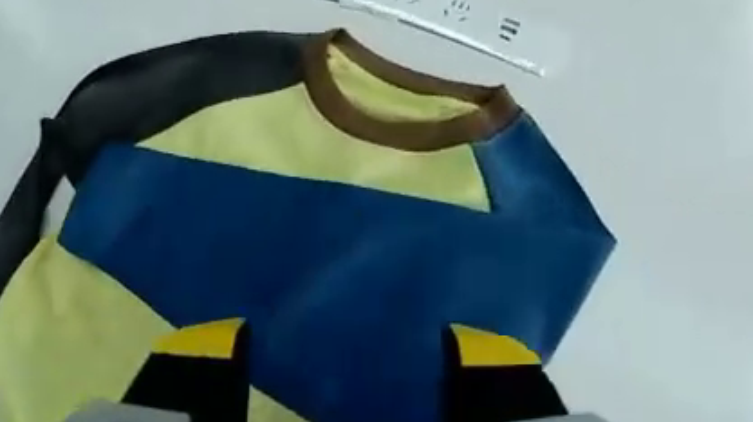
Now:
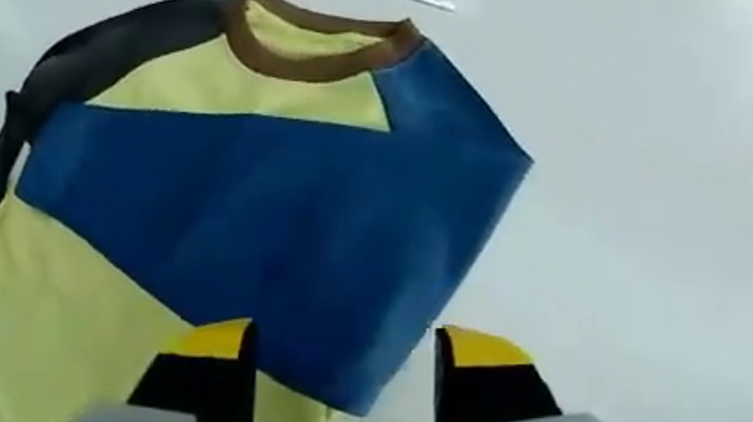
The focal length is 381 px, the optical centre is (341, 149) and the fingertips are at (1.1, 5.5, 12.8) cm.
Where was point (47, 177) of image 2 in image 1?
[95, 226]
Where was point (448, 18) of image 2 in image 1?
[536, 83]
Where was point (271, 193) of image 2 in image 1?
[367, 273]
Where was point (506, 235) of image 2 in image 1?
[589, 315]
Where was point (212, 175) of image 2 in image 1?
[298, 247]
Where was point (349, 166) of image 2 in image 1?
[447, 248]
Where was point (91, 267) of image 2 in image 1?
[148, 330]
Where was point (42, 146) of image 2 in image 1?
[88, 190]
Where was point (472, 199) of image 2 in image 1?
[564, 283]
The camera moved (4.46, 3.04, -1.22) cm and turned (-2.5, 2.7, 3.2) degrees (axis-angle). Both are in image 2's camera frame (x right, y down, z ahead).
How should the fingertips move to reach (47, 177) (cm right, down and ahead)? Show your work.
Match in image 1: (95, 226)
Lens distortion: too large to triangulate
Estimated depth ≈ 21.9 cm
Right of the camera ≈ -21.6 cm
Down from the camera ≈ 2.1 cm
Offset = (right, down, depth) - fingertips = (-21.6, 2.1, 21.9) - (1.1, 5.5, 12.8) = (-22.7, -3.4, 9.1) cm
Would the fingertips close on that exact spot? no
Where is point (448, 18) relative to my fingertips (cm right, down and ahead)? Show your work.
Match in image 1: (536, 83)
Lens distortion: too large to triangulate
Estimated depth ≈ 24.6 cm
Right of the camera ≈ 7.5 cm
Down from the camera ≈ -9.1 cm
Offset = (right, down, depth) - fingertips = (7.5, -9.1, 24.6) - (1.1, 5.5, 12.8) = (6.4, -14.6, 11.8) cm
Would the fingertips close on that exact spot? no
